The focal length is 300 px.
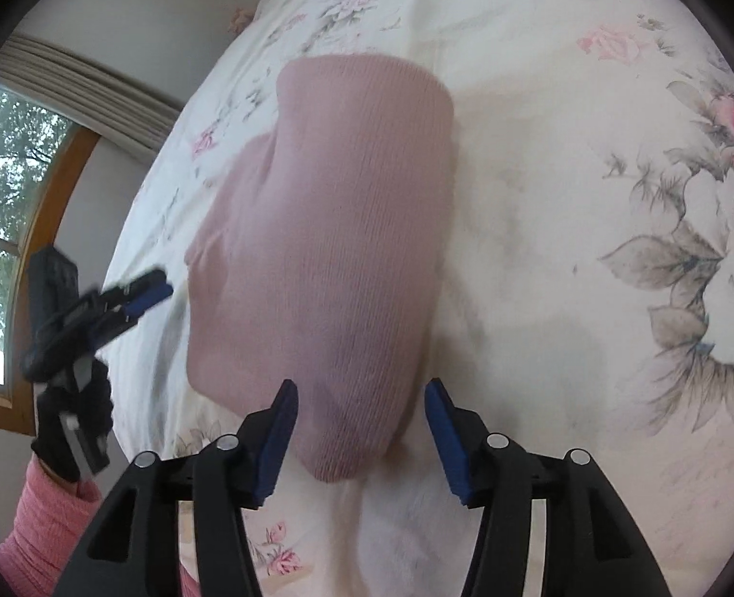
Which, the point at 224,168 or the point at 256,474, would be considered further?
the point at 224,168

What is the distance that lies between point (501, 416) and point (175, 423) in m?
0.313

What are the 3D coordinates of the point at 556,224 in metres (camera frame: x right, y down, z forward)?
(0.099, -0.039, 0.127)

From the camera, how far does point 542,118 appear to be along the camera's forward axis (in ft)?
0.472

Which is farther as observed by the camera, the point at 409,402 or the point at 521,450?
the point at 409,402

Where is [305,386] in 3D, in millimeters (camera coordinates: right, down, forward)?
(-31, 44, 142)

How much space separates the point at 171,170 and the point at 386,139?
629mm

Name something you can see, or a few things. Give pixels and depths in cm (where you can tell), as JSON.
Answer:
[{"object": "window", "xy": [9, 211]}, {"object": "pink garment", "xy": [332, 251], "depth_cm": 14.1}, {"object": "bed", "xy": [552, 183], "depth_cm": 13.3}, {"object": "black glove", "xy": [52, 437]}, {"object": "pink ribbed sleeve", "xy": [37, 524]}]

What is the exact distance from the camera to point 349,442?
0.132 meters

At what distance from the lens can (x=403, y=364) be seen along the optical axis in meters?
0.138

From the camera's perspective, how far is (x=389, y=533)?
4.75 inches

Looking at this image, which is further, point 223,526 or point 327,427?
point 327,427

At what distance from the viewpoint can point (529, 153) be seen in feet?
0.478

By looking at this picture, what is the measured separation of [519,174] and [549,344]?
10.0cm

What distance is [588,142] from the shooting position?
0.402 ft

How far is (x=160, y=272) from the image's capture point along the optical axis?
8.28 inches

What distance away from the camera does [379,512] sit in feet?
0.422

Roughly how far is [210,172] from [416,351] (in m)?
0.408
